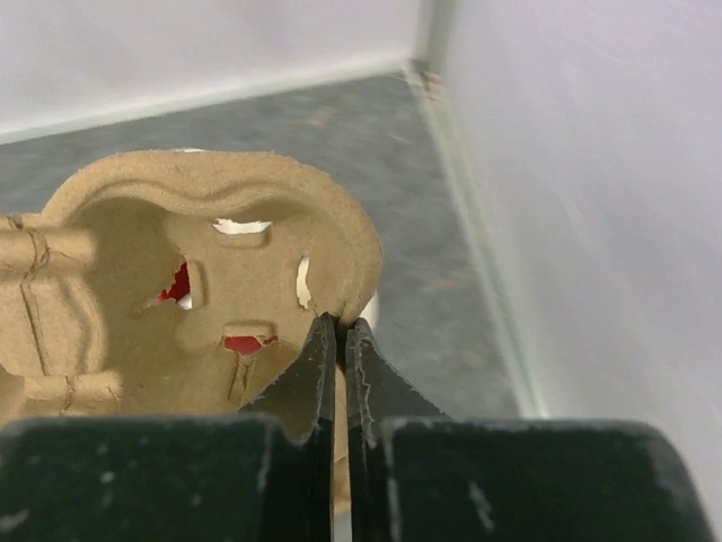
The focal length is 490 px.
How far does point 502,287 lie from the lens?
0.586 metres

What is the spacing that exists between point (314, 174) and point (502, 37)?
20.10 inches

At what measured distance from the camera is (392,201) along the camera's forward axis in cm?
62.9

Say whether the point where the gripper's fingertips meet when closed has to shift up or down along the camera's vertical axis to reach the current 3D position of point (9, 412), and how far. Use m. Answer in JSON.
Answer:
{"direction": "down", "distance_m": 0.029}

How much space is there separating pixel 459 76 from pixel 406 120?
0.101 m

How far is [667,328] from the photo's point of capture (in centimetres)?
35.8

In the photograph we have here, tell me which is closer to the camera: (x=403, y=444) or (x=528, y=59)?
(x=403, y=444)

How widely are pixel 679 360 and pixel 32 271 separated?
0.392m

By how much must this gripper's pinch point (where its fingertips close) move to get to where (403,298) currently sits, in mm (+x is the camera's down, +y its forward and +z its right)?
(16, 432, 55)

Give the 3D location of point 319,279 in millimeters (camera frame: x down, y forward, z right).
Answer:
(3, 154, -13)

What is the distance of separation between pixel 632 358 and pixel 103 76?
2.273 ft

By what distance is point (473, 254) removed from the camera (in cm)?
60.0

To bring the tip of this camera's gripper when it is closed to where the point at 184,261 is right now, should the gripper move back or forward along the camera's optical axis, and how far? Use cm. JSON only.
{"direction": "forward", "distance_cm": 1.9}

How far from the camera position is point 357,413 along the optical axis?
0.261ft

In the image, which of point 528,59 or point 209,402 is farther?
point 528,59

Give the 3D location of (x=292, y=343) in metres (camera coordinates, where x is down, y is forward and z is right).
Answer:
(0.026, 0.173, -0.024)

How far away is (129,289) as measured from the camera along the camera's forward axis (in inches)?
6.11

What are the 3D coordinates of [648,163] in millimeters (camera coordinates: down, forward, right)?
(-77, 350, 204)

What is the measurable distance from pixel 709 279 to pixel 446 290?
298 millimetres

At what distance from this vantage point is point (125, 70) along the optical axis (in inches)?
24.86

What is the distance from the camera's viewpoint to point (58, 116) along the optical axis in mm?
678

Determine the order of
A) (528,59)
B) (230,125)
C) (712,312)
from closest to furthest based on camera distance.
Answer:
(712,312)
(528,59)
(230,125)

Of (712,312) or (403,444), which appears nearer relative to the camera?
(403,444)

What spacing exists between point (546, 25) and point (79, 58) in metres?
0.549

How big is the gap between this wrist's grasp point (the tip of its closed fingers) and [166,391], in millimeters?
69

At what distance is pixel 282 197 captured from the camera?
134 millimetres

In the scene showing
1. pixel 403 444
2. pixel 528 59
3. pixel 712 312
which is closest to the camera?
pixel 403 444
